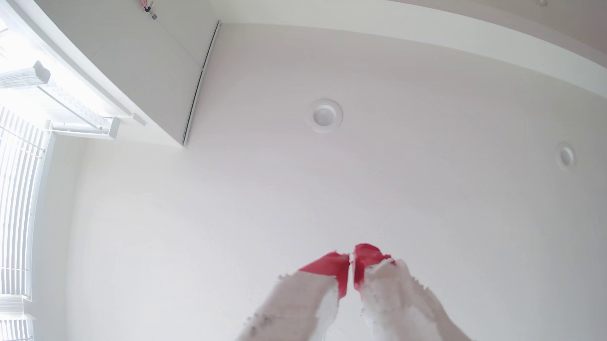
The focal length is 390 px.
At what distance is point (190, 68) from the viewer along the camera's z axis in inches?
57.91

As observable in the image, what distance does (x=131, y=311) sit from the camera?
145.3 cm

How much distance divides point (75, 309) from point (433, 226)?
1.735 metres

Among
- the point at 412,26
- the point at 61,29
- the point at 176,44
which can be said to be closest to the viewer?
the point at 61,29

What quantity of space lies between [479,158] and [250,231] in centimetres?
96.9

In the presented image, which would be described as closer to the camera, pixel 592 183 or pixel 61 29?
pixel 61 29

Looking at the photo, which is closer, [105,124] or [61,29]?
[61,29]

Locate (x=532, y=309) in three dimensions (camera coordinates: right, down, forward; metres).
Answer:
(0.933, 0.577, 1.361)

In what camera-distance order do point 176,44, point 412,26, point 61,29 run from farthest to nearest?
point 412,26 > point 176,44 > point 61,29

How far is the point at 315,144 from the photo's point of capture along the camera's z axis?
1.532 metres

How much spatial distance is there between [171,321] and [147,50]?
3.547ft

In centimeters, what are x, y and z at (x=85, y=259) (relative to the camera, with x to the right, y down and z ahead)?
(-111.2, 38.7, 150.4)

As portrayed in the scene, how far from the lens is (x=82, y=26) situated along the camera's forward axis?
0.746 m

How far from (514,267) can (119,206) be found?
1.733m

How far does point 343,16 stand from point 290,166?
0.676m

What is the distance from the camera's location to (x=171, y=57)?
1.294 meters

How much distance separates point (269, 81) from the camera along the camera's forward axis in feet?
5.218

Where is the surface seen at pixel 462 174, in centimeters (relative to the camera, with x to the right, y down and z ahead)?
(57.7, -1.6, 148.2)

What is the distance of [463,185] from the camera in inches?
58.02

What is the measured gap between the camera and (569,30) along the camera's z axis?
132.3 cm

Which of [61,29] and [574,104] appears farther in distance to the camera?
[574,104]

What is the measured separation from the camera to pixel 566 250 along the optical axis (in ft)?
4.578

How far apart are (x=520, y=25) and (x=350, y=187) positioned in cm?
105.5
